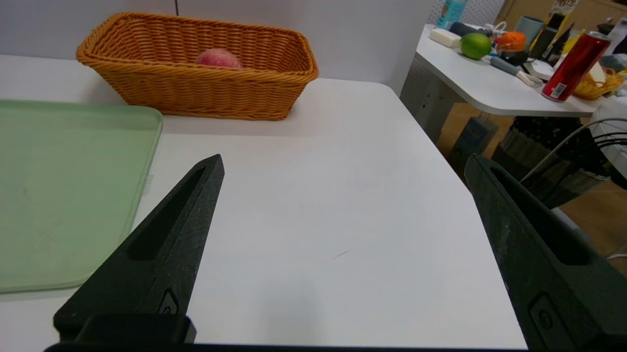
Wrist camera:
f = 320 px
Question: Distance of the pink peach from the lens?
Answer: 43.0 centimeters

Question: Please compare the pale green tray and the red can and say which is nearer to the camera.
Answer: the pale green tray

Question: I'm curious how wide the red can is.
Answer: 5.8 centimeters

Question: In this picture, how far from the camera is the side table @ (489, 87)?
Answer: 73.7 centimeters

